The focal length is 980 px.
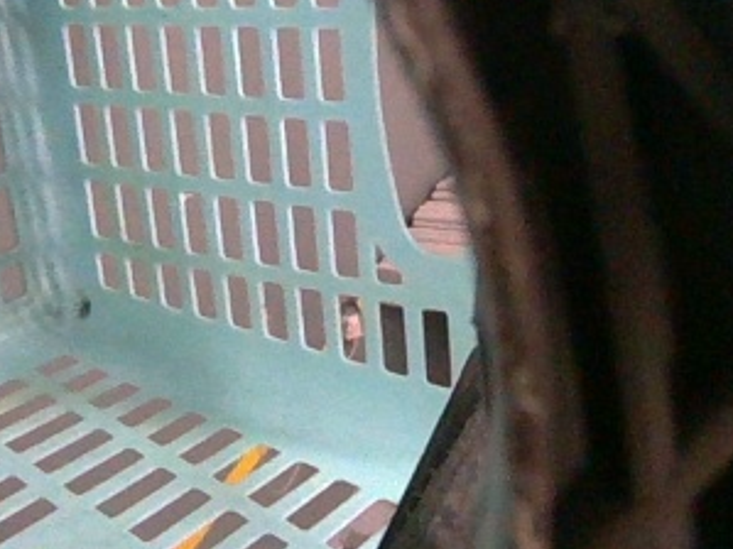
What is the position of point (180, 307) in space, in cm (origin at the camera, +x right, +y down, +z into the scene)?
(-6.1, 1.0, 33.1)

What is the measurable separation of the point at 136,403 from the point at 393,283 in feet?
0.320

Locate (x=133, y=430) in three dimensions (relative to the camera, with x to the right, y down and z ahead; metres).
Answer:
(-0.071, 0.047, 0.312)

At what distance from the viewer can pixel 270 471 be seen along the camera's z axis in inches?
11.67

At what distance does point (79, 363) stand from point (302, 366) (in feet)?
0.257

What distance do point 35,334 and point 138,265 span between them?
0.143ft

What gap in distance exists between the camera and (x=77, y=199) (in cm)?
34.2

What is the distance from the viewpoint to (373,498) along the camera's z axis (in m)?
0.284

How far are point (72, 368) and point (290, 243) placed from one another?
0.300 ft

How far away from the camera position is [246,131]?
0.967 ft

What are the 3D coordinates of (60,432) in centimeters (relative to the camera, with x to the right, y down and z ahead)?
(-9.2, 4.7, 31.0)

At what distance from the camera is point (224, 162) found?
305 mm

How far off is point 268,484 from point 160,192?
9.9 cm

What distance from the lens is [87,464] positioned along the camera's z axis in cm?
29.9

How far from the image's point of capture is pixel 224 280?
317mm

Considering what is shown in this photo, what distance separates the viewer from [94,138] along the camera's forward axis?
32.9 cm

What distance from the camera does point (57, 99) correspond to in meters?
0.329

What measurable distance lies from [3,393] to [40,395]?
1.2 centimetres
